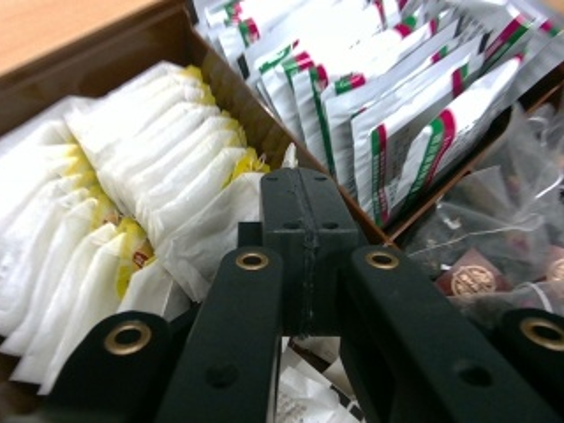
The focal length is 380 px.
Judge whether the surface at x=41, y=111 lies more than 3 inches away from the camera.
Yes.

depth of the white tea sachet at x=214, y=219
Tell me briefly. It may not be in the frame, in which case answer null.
I'd estimate 5.9 inches.

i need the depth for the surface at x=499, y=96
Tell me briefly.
6.2 inches, roughly.

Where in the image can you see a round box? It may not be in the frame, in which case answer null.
null

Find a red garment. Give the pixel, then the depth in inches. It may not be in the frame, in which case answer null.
null

